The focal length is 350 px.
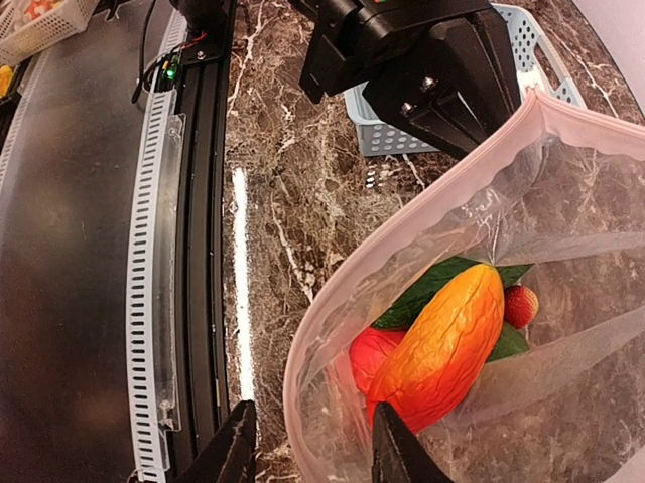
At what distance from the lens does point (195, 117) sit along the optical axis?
17.21 inches

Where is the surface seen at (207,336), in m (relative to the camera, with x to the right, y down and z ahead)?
(-0.115, 0.102, 0.352)

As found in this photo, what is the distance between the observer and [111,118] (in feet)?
1.48

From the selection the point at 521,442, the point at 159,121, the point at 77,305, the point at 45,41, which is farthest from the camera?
the point at 45,41

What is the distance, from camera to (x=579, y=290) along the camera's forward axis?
1.076 ft

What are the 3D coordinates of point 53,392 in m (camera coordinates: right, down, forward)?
(-0.348, 0.203, 0.343)

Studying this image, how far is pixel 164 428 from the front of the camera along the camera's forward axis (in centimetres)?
32.5

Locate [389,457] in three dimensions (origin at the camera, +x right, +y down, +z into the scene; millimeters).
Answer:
(19, 53, 72)

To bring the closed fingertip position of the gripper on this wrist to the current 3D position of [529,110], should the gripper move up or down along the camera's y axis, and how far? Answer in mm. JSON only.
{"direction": "up", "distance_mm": 95}

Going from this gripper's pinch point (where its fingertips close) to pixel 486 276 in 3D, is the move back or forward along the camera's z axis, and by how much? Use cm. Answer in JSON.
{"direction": "forward", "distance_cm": 7.0}

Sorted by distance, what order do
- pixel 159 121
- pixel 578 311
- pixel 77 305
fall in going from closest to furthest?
pixel 578 311
pixel 77 305
pixel 159 121

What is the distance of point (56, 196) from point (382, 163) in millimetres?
472

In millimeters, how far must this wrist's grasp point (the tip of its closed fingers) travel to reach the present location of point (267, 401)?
266

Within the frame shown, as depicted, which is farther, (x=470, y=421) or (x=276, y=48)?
(x=276, y=48)

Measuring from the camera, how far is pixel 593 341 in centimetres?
30.8

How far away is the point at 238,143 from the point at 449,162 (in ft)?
0.86

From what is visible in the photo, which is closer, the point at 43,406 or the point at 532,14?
the point at 43,406

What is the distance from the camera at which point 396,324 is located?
0.21 meters

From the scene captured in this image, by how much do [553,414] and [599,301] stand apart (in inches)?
5.85

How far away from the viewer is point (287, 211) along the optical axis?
38.4 centimetres

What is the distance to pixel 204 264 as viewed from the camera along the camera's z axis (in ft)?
1.23

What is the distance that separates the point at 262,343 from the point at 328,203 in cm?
16.8

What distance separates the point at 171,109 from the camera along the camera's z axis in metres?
0.44

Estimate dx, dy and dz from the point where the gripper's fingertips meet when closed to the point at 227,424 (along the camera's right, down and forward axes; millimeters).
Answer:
(-22, -5, -15)

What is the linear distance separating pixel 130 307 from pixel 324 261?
23.6cm

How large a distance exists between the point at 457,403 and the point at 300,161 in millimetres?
314

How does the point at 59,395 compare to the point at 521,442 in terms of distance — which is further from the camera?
the point at 59,395
